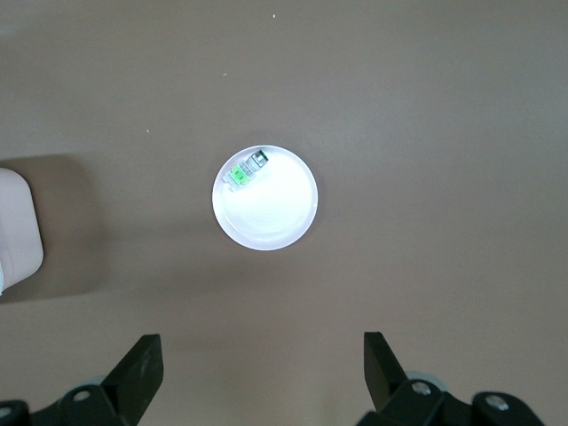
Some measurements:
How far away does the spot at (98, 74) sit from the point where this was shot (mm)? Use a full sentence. In this image, the depth of the spot at (98, 74) is roughly 586 mm.
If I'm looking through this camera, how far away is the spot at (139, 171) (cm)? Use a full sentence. Relative to the camera, the spot at (139, 171) sits at a depth of 60.9 cm.
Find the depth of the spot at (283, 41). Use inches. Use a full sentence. The estimated depth of the spot at (283, 41) from the camera is 23.1 in.
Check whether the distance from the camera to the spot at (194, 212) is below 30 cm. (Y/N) N.
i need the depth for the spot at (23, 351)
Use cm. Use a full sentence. The range from the camera to the spot at (23, 351) is 64.5 cm.
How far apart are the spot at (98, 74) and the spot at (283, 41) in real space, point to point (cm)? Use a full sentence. The spot at (98, 74) and the spot at (283, 41) sit about 32.3 cm from each other.
